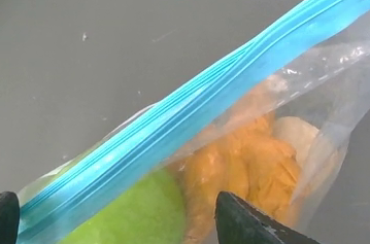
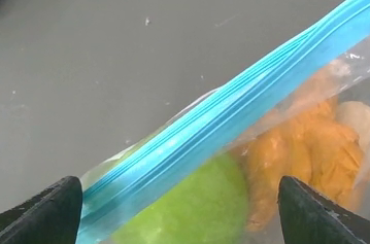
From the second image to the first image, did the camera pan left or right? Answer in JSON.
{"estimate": "right"}
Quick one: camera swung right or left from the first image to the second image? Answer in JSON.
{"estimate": "left"}
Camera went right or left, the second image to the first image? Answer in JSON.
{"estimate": "right"}
